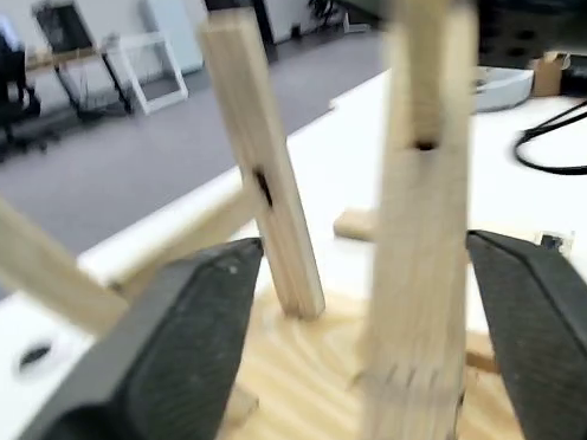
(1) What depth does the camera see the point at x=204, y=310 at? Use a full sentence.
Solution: In this image, the depth of the point at x=204, y=310 is roughly 7.0 centimetres.
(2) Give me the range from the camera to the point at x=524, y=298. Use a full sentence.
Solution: Relative to the camera, the point at x=524, y=298 sits at a depth of 6.3 centimetres.
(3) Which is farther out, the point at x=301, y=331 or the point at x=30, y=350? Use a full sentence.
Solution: Comparing the point at x=301, y=331 with the point at x=30, y=350, the object at greater depth is the point at x=30, y=350.
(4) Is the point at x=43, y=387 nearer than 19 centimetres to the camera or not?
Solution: nope
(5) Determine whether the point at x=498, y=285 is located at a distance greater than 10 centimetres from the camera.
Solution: nope
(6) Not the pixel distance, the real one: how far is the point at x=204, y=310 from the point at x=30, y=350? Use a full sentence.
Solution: A straight line from the point at x=204, y=310 to the point at x=30, y=350 would be 37.6 centimetres long.
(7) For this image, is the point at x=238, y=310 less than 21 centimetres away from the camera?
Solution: yep
